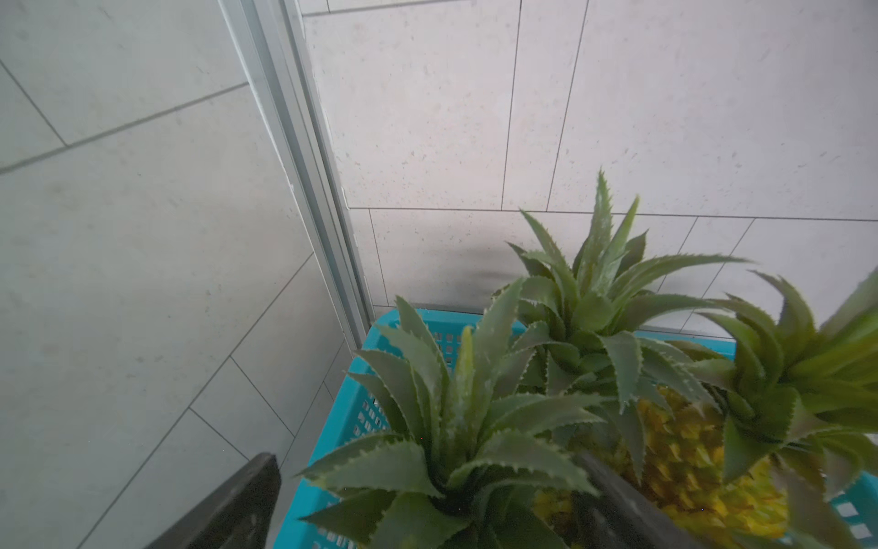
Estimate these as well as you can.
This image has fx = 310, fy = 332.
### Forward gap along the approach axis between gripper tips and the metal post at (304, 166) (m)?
0.199 m

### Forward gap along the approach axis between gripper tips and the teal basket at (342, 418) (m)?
0.110 m

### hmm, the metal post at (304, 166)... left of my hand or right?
left

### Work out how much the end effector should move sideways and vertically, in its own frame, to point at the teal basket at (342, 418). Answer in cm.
6.6 cm left, 10.7 cm down

